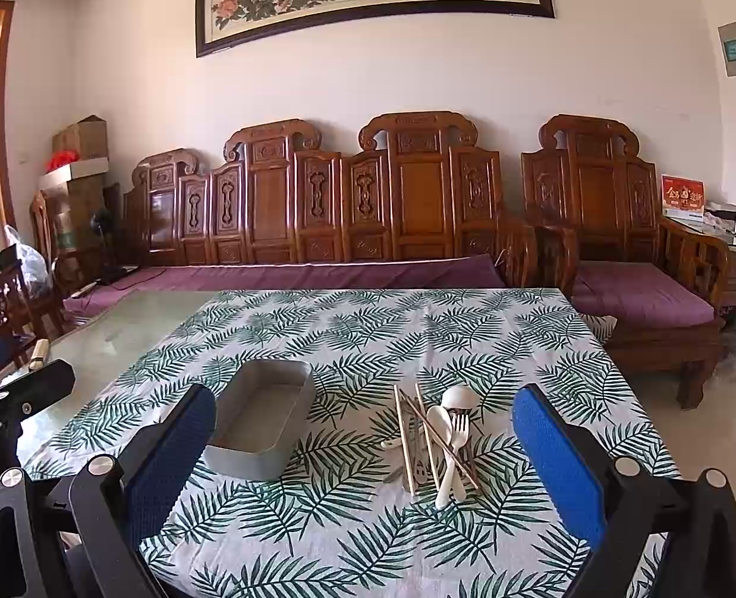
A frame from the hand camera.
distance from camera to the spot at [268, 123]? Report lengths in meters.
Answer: Roughly 1.56 m.
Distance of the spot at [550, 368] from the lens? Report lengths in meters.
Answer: 0.57 m or so.
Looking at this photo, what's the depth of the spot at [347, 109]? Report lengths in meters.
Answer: I'd estimate 1.51 m.
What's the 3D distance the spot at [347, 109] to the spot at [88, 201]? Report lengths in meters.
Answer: 1.60 m
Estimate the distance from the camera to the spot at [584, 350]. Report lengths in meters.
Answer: 0.61 m from the camera.
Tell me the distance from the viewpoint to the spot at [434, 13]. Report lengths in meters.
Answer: The depth is 1.26 m.
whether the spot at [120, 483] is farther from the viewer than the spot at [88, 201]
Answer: no
